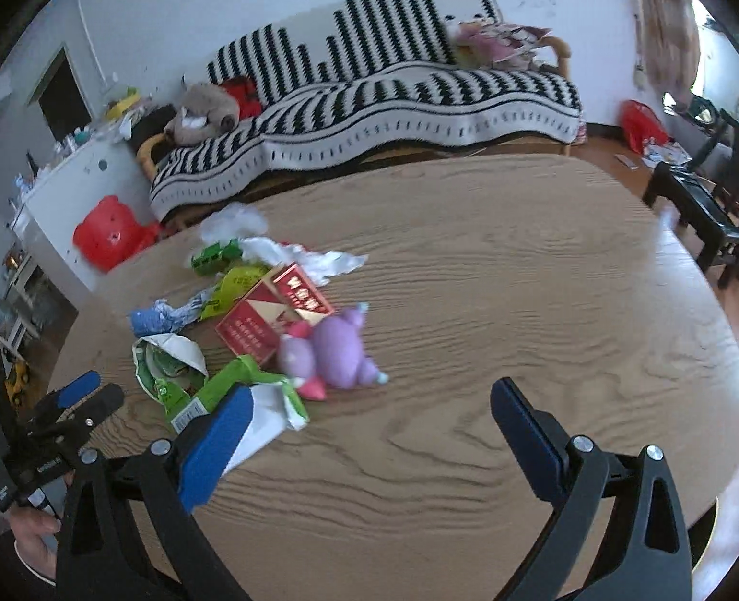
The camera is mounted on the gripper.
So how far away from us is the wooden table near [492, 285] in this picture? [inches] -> Roughly 9.7 inches
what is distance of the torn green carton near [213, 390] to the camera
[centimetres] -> Roughly 18.6 centimetres
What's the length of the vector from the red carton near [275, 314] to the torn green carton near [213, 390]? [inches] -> Roughly 3.3 inches
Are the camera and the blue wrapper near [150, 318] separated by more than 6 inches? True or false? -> True
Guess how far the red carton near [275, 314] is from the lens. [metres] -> Roughly 0.237 metres
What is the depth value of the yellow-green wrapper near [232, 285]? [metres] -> Roughly 0.268 metres
